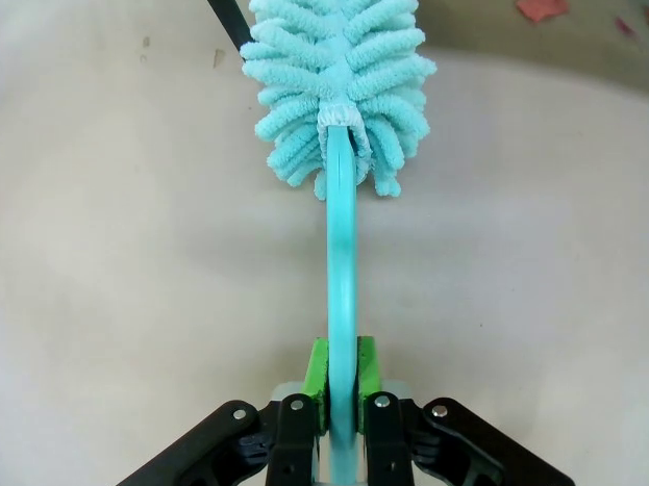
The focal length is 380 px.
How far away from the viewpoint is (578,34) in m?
0.194

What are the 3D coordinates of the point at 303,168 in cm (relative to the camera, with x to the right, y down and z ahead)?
(-0.8, -3.0, 14.7)

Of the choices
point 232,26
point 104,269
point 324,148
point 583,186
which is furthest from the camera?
point 104,269

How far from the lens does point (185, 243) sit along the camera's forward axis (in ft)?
0.682

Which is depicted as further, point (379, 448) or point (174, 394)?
point (174, 394)

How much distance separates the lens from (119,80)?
0.704 ft

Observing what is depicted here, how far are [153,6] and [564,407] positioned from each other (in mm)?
391

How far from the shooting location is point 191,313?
0.207 meters

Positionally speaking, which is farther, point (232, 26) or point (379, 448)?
point (232, 26)

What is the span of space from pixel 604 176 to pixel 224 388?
271 millimetres

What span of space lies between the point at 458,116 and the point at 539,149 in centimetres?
5.4

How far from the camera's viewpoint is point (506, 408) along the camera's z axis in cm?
19.2

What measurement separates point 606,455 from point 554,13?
0.320 meters

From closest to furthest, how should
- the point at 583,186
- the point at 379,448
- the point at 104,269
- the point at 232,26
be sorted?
the point at 379,448, the point at 232,26, the point at 583,186, the point at 104,269

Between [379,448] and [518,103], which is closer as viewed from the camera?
[379,448]

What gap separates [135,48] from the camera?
0.702 feet

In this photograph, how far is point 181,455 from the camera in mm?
82

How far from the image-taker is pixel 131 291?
0.210 m

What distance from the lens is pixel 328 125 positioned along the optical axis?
11.7 centimetres

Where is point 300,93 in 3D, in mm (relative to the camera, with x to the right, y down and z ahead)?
(-8, -51, 121)

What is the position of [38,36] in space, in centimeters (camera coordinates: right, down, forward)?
(-25.1, -18.4, 22.4)

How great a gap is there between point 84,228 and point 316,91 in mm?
188

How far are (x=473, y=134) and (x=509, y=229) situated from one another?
5.8 cm
